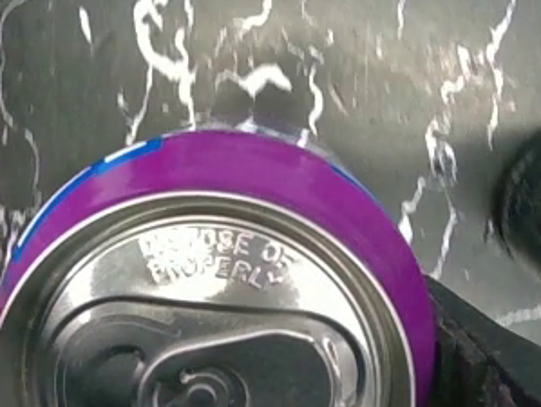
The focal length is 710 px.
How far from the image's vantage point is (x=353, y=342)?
93mm

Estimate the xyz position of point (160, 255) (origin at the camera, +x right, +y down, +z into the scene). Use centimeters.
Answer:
(-1.4, 0.7, 9.1)

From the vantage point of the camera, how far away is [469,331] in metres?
0.107

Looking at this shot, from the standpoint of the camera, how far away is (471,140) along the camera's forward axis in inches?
9.42

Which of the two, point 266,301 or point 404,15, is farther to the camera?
point 404,15

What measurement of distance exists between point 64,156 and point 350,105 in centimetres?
9.8

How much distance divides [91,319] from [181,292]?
12 millimetres

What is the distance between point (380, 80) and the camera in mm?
237

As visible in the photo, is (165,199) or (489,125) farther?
(489,125)

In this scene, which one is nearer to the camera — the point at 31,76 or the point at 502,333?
the point at 502,333

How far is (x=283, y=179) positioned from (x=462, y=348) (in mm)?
36

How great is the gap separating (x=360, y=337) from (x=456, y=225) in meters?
0.161

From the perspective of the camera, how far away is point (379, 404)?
0.095 meters

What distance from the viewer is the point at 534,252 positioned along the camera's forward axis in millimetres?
208

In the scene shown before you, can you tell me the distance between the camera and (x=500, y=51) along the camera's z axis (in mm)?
235

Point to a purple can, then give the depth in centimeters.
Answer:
[214,362], 9.0 centimeters

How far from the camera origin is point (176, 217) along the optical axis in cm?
9.2

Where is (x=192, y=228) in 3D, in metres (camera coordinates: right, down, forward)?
(-0.010, 0.003, 0.091)
